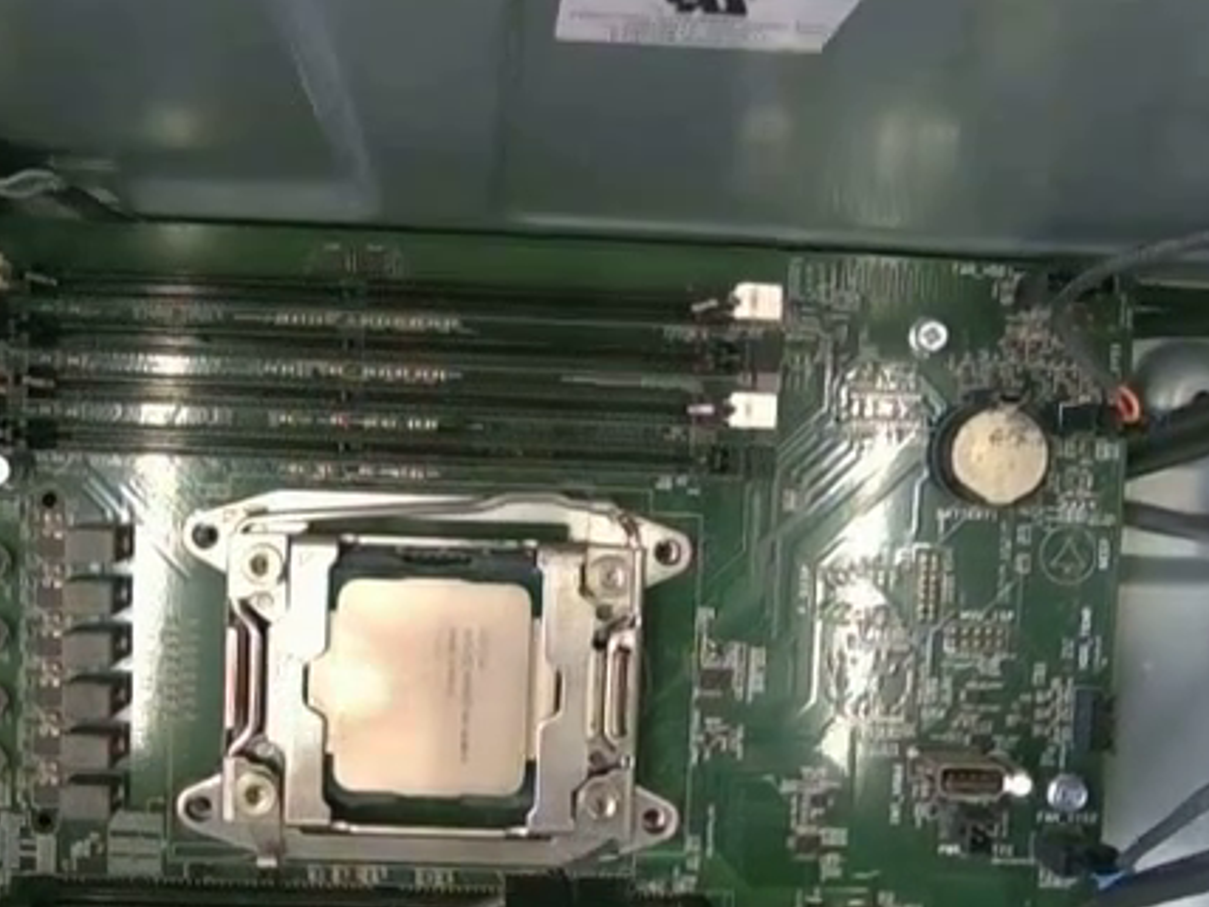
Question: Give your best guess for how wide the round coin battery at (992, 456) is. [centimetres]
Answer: Roughly 2.4 centimetres.

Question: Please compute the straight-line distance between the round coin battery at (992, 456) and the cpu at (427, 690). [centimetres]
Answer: Somewhere around 12.5 centimetres.

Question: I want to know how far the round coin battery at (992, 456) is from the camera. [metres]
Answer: Depth: 0.229 metres.

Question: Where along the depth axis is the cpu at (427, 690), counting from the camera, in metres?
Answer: Estimated at 0.225 metres.

